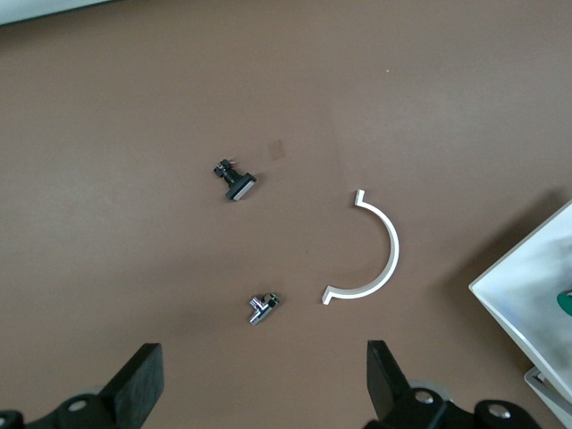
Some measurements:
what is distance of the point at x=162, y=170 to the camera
57.5 cm
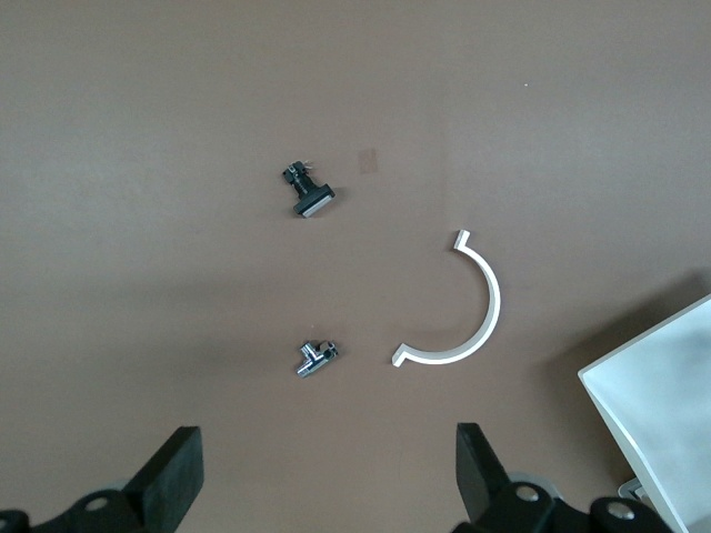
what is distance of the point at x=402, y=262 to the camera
55.9 cm
